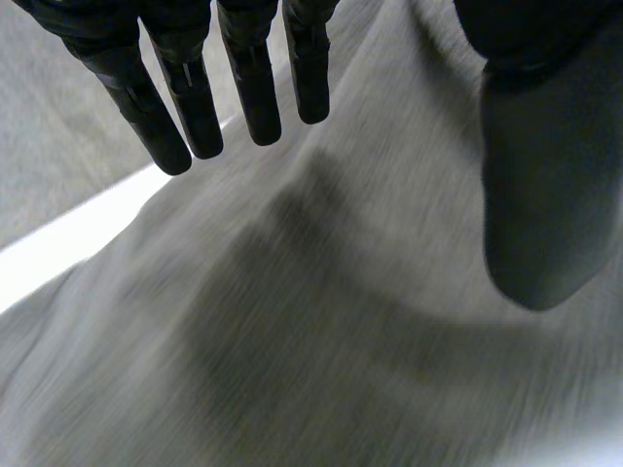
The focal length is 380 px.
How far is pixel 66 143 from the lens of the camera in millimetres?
598

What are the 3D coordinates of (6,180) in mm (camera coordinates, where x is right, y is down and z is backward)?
(-453, -83, -560)

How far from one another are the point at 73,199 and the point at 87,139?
101 millimetres

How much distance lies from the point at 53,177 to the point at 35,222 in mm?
75

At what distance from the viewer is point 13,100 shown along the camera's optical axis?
0.55 meters

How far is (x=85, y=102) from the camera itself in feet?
1.98

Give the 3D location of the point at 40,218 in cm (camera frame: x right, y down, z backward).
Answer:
(-42.7, -2.9, -59.4)

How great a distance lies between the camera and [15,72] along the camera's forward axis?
0.54 meters

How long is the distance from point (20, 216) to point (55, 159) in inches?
4.02

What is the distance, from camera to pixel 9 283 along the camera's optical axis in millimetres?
451

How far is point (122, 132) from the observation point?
645 millimetres

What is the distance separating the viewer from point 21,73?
0.55 meters

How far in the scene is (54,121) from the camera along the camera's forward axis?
0.58 metres

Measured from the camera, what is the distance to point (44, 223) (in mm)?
590

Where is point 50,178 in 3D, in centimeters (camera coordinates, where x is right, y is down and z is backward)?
(-41.1, -9.1, -59.4)
